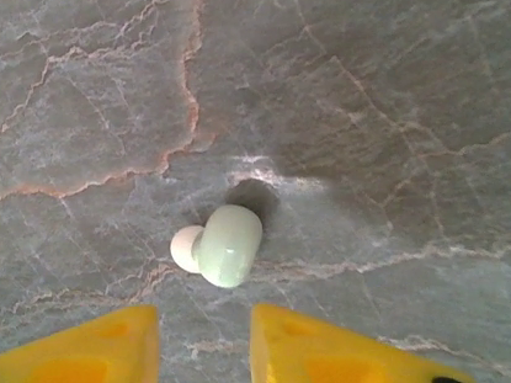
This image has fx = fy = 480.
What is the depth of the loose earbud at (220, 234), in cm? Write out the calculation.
Actual span ~ 2.0 cm
Endpoints: (201, 274), (235, 205)
Span in pixels = sqrt((235 - 201)**2 + (274 - 205)**2) = 77 px
Depth = focal length * actual span / span in pixels = 480 * 2.0 / 77 = 12.5 cm
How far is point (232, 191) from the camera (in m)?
0.123
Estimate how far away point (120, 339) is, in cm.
7.5
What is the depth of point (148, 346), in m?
0.077
